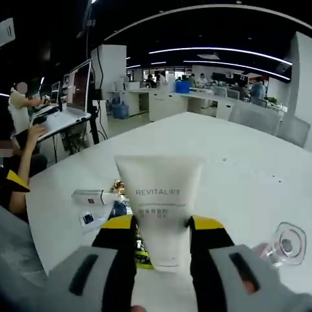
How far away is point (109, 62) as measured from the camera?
3.538 metres

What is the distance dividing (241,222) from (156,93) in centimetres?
293.3

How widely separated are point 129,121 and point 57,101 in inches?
93.33

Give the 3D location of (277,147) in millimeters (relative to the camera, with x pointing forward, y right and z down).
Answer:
(536, 676, -49)

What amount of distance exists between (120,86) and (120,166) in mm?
4231

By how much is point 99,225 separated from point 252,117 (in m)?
1.189

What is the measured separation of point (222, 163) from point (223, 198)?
161 mm

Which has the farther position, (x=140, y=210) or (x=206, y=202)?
(x=206, y=202)

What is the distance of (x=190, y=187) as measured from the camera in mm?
94

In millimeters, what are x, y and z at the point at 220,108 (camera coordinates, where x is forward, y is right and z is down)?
(1955, 1031, -771)

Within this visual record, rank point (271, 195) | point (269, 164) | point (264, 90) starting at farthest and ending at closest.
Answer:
point (264, 90) > point (269, 164) > point (271, 195)

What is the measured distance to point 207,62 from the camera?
445.5 cm

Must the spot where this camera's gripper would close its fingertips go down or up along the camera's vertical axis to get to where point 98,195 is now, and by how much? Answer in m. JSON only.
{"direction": "down", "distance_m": 0.033}

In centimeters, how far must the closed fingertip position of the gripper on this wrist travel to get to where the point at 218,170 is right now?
32.1

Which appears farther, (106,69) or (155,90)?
(106,69)

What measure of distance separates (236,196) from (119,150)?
435 mm

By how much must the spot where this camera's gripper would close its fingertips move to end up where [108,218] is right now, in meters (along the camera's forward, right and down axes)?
(0.132, -0.122, 0.078)

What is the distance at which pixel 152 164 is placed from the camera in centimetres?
9.5

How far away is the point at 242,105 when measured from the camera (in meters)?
0.972

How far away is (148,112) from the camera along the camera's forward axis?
3.956 m

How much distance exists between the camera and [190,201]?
0.097 metres

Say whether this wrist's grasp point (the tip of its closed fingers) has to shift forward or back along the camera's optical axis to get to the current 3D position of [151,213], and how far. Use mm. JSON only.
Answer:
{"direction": "back", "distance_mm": 27}

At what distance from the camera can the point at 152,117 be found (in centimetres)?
309.6

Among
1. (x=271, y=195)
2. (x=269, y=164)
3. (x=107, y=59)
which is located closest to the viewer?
(x=271, y=195)

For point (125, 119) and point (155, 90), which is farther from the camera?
point (125, 119)

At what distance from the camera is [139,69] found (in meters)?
5.029

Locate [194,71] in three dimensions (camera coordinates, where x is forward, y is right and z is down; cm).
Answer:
(476.0, 153.3, -355.6)
